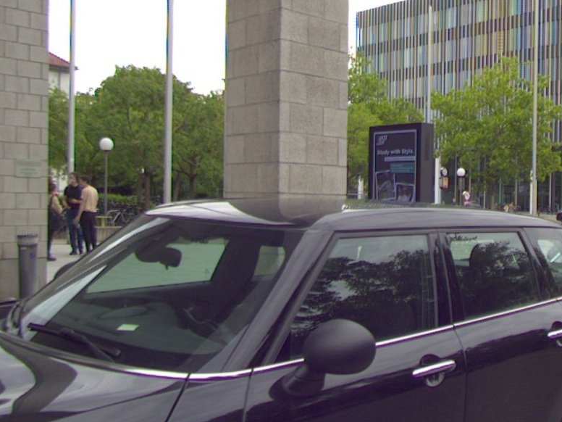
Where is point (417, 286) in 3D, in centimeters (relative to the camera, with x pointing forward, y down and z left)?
(402, 41, -78)

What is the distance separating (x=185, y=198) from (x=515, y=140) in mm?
40747

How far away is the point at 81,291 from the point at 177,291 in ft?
1.62

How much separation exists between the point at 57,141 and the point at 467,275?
2312 centimetres

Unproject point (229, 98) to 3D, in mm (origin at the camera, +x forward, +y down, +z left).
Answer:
(5248, -782, 359)

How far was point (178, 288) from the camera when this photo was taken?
11.8 feet

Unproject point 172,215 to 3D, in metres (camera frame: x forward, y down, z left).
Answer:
(2.97, 0.02, 0.43)

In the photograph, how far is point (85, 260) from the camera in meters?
3.19

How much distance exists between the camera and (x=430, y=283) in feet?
13.0

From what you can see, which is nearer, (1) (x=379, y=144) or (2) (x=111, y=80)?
(1) (x=379, y=144)

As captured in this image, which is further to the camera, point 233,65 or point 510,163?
point 510,163

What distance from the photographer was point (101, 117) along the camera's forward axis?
89.8 feet

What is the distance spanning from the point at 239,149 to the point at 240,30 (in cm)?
82

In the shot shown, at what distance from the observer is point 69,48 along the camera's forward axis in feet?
69.4

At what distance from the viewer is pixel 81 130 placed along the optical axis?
86.9 feet

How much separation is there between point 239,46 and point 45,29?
5.19 m

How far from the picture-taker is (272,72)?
4.94m

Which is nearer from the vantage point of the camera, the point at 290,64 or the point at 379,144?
the point at 290,64

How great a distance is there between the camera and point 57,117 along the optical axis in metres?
25.7

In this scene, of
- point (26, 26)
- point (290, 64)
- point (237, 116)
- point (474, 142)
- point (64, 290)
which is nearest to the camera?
point (64, 290)

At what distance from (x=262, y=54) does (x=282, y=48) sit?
190mm

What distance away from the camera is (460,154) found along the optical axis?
44.5 metres

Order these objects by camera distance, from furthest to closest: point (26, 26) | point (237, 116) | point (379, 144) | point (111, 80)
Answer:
point (111, 80), point (379, 144), point (26, 26), point (237, 116)
